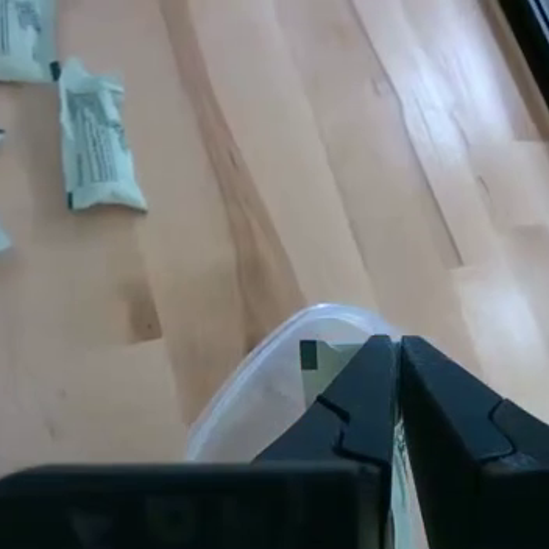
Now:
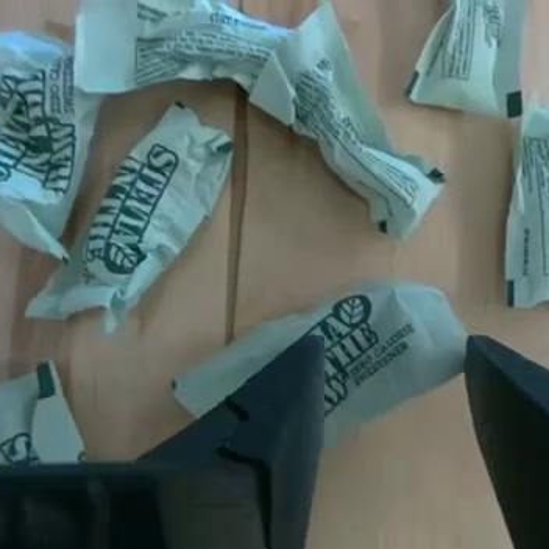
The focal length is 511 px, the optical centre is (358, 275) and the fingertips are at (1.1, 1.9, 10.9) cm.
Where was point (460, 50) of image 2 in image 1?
out of view
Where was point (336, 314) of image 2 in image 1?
out of view
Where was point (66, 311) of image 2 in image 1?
out of view
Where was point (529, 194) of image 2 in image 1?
[76, 130]
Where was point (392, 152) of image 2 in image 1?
out of view
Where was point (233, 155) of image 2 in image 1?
out of view
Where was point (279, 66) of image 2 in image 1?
out of view
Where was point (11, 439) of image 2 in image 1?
out of view
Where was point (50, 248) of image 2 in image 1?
out of view
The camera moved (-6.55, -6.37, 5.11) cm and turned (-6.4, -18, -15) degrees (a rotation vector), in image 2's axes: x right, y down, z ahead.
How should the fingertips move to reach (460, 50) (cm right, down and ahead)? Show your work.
In image 1: out of view, so can't triangulate
Estimated depth ~ 13.3 cm
Right of the camera = (x - centre x) * depth / focal length = (460 - 358) * 13.3 / 511 = 2.7 cm
Down from the camera = (y - centre y) * depth / focal length = (50 - 275) * 13.3 / 511 = -5.9 cm
Offset = (right, down, depth) - fingertips = (2.7, -5.9, 13.3) - (1.1, 1.9, 10.9) = (1.6, -7.8, 2.4) cm
Between the fingers? no
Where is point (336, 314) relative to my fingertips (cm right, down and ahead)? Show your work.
In image 1: out of view, so can't triangulate
Estimated depth ~ 11.3 cm
Right of the camera = (x - centre x) * depth / focal length = (336 - 358) * 11.3 / 511 = -0.5 cm
Down from the camera = (y - centre y) * depth / focal length = (314 - 275) * 11.3 / 511 = 0.9 cm
Offset = (right, down, depth) - fingertips = (-0.5, 0.9, 11.3) - (1.1, 1.9, 10.9) = (-1.6, -1.0, 0.4) cm
Between the fingers? maybe
